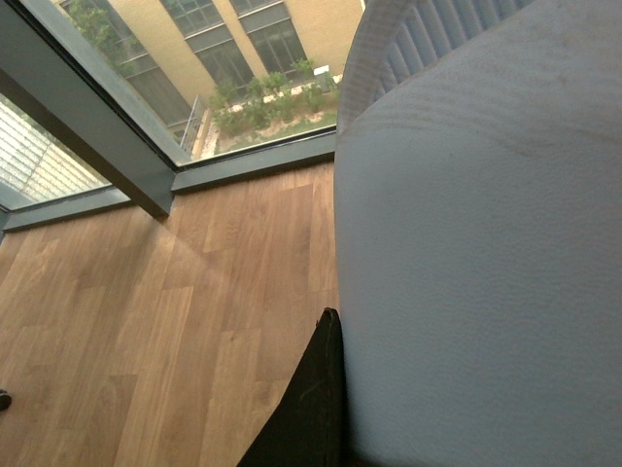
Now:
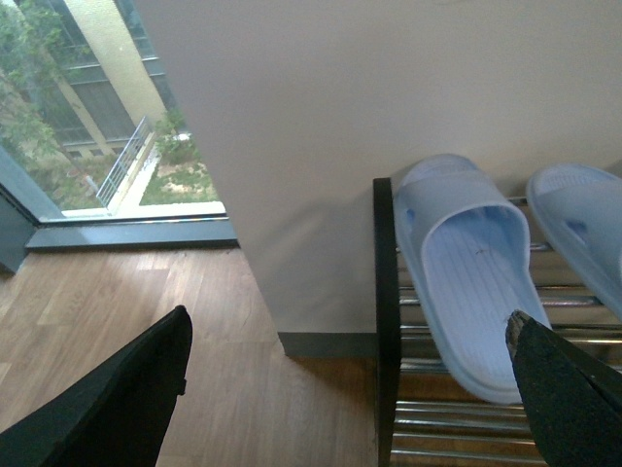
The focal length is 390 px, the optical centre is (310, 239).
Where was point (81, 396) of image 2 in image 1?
on the gripper
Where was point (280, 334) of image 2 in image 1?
hidden
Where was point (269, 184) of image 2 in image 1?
hidden
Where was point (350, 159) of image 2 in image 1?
hidden
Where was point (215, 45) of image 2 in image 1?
out of view
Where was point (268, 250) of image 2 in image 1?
hidden
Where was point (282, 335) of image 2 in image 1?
hidden
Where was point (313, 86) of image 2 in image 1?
out of view
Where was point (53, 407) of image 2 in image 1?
on the gripper
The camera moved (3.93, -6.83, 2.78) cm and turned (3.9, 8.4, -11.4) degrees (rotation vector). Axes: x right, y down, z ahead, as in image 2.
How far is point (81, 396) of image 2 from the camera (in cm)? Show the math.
In image 1: it moves with the camera, so can't triangulate
Estimated depth ≈ 6.7 cm
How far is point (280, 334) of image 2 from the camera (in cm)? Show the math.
In image 1: hidden, so can't triangulate
Estimated depth ≈ 77.8 cm
